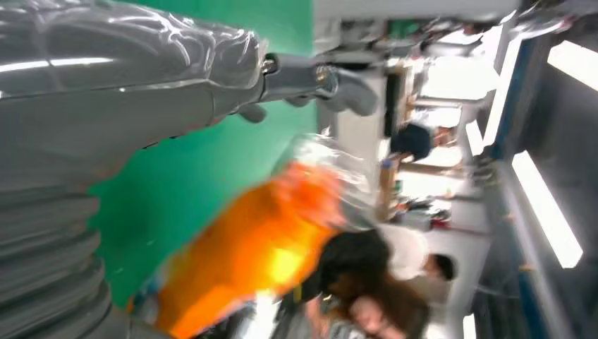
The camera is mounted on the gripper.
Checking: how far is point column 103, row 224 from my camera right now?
approx. 11.9 inches

